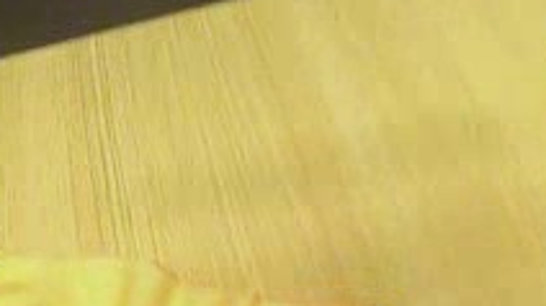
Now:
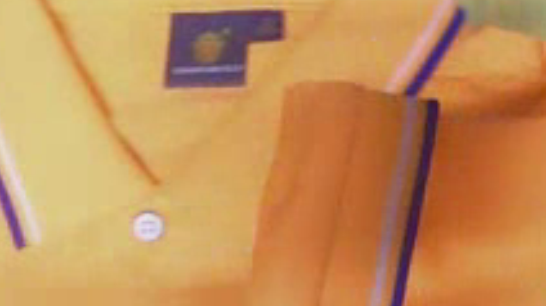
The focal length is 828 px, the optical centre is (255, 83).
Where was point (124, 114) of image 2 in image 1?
out of view
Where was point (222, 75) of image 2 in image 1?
out of view
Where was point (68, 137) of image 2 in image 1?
out of view
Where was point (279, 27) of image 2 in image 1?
out of view
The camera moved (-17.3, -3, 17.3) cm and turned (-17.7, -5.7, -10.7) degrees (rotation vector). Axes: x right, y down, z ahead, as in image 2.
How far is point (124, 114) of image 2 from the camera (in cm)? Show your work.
Match in image 1: out of view, so can't triangulate
Estimated depth ≈ 25.8 cm
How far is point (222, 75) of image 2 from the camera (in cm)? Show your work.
Match in image 1: out of view, so can't triangulate
Estimated depth ≈ 26.1 cm
